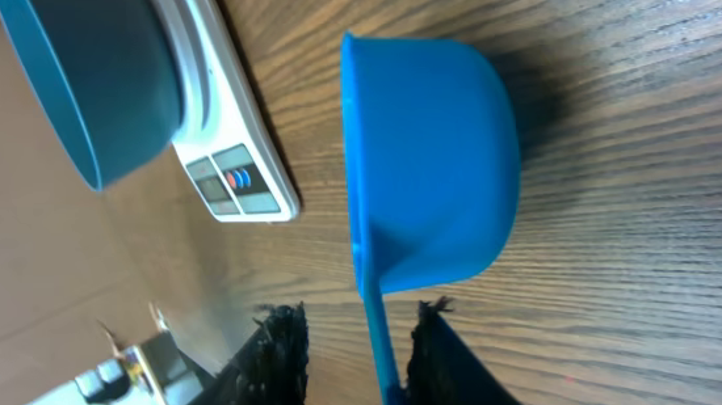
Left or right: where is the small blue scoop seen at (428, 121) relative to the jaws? right
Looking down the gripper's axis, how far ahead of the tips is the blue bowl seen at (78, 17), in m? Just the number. 0.163
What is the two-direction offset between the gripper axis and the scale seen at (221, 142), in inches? 4.2 left, 1.4 down
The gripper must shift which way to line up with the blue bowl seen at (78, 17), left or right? left
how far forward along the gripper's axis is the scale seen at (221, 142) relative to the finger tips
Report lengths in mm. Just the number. 218
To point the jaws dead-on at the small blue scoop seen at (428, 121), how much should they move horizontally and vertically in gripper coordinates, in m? 0.015 right, 0.040 up
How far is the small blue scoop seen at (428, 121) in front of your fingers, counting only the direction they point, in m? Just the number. 0.026
